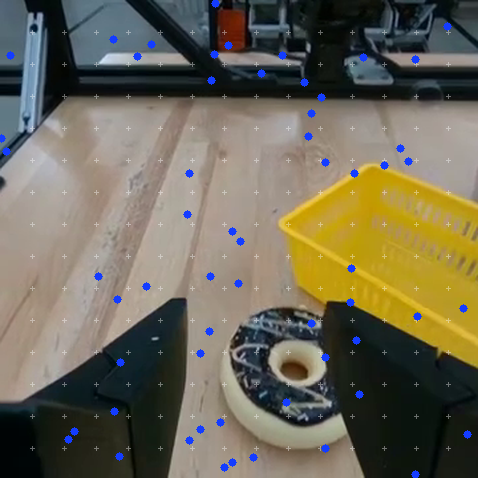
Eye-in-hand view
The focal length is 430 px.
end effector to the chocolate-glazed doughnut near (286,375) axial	101 millimetres
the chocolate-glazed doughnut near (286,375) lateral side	right
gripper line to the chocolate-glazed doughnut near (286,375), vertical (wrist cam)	97 millimetres down
